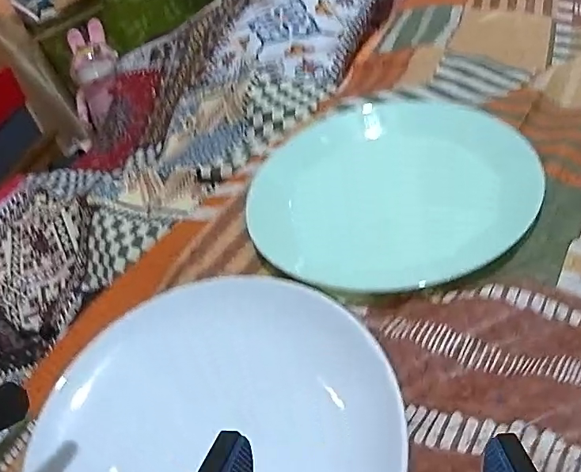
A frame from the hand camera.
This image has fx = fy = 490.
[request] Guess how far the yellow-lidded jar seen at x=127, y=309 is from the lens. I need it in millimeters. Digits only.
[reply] not visible
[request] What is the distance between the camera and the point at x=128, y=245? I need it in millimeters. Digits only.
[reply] 525
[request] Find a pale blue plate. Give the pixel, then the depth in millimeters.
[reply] x=213, y=387, 222 millimetres
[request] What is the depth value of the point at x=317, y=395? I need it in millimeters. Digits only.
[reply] 200
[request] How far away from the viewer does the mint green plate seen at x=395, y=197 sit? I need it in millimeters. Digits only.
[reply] 296
